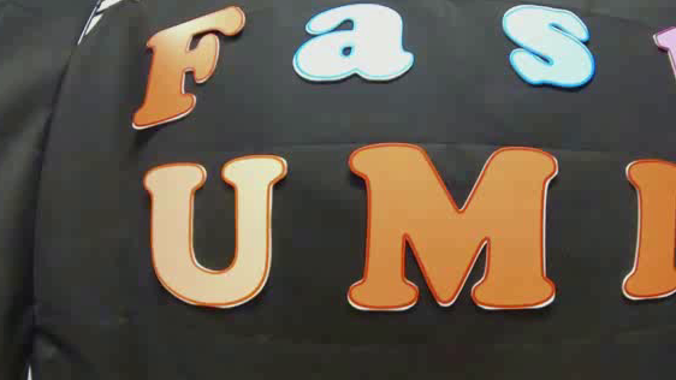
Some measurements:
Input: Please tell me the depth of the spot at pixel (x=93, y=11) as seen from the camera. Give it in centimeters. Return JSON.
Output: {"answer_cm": 120.3}
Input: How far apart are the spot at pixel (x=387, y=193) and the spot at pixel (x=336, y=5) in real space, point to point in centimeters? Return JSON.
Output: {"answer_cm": 61.8}
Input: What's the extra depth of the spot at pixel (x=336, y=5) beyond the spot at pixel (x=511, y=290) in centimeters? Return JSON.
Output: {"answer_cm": 23.2}
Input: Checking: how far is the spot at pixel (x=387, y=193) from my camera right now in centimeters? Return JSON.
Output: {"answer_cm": 77.0}
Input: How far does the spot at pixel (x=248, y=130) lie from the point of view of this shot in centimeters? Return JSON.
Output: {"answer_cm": 87.7}
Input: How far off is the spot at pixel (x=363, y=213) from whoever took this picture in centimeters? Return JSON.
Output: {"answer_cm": 78.2}
